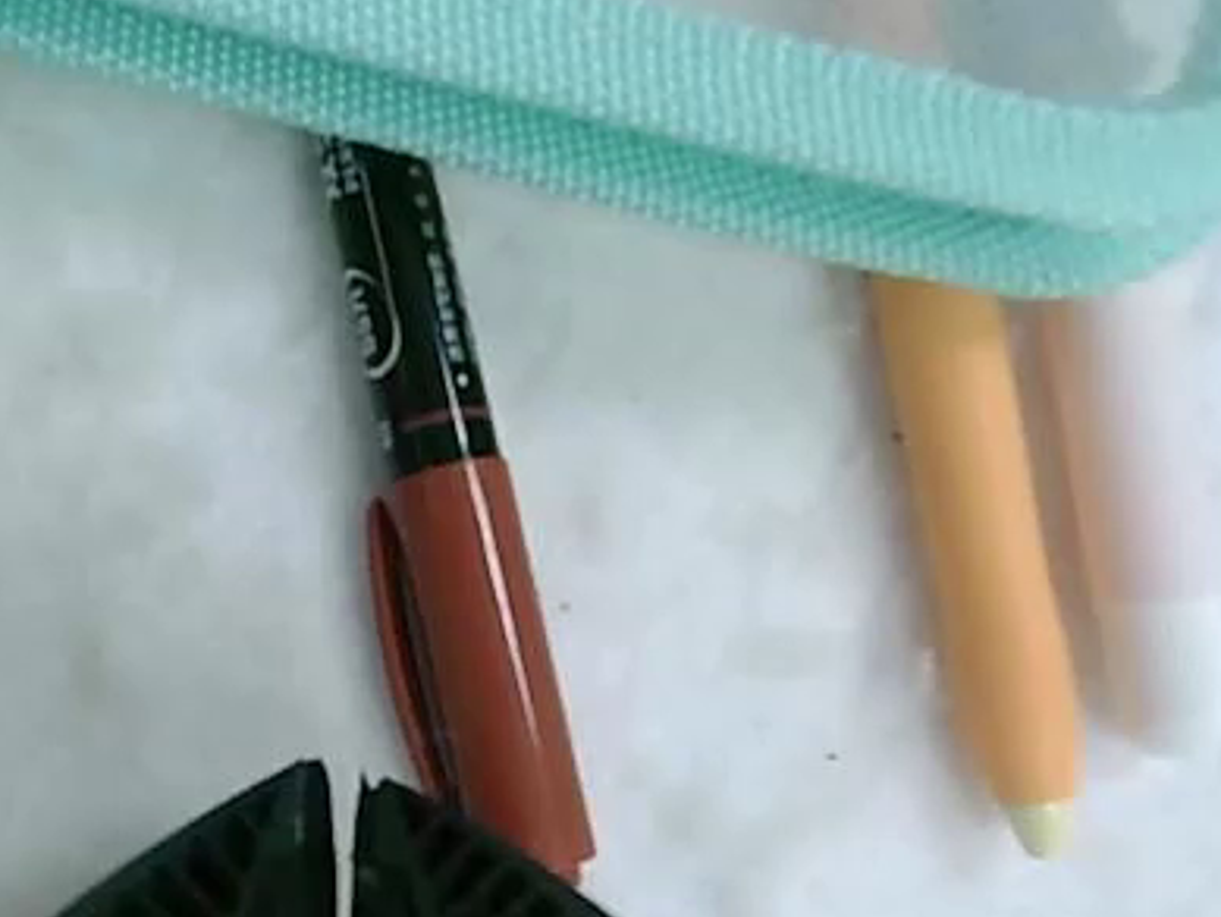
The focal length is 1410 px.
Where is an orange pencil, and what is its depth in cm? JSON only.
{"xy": [968, 554], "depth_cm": 17.8}
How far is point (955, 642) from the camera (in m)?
0.18
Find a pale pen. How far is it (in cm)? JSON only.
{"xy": [1153, 566], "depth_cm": 18.2}
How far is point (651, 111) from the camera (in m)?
0.13
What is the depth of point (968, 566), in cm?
17.8
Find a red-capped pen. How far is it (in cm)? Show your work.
Position in the image: (453, 566)
Edges: (367, 530), (514, 496)
Span in pixels = sqrt((514 - 367)^2 + (530 - 496)^2) = 151 px
Actual span ≈ 1.8 cm
Depth = focal length * actual span / span in pixels = 1410 * 1.8 / 151 = 16.8 cm
